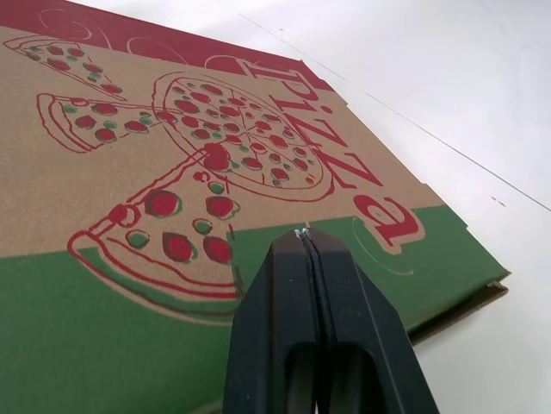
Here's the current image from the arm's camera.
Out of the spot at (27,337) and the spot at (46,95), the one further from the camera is the spot at (46,95).
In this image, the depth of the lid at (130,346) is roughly 7.3 centimeters.
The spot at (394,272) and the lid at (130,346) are 9.3 centimeters apart.
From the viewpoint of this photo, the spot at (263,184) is 13.7 centimeters away.
